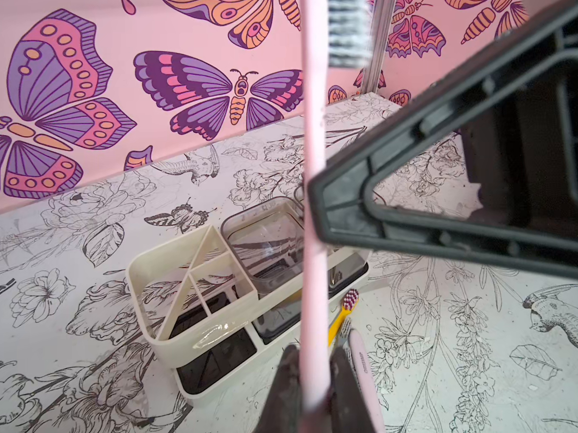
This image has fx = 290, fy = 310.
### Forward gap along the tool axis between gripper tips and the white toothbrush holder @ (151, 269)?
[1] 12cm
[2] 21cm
1

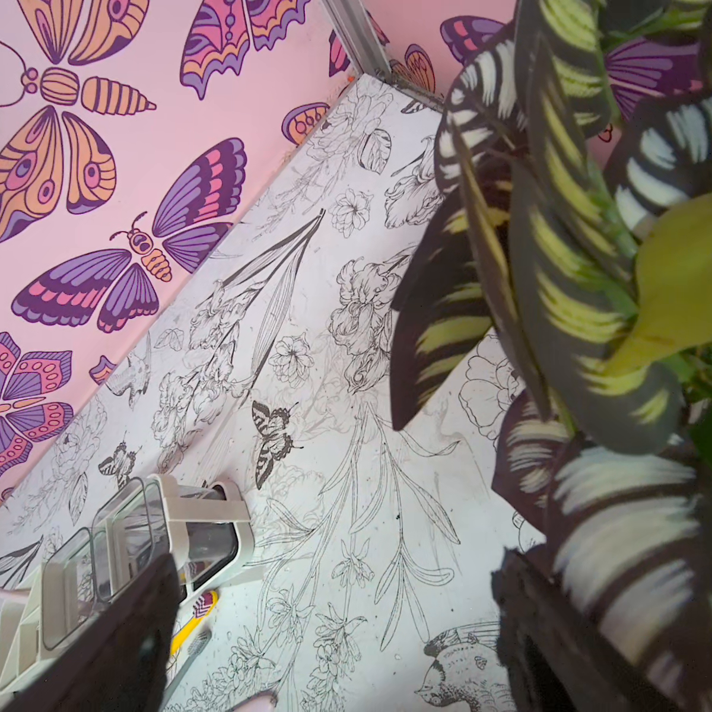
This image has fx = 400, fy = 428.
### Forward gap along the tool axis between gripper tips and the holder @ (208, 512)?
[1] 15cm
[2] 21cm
2

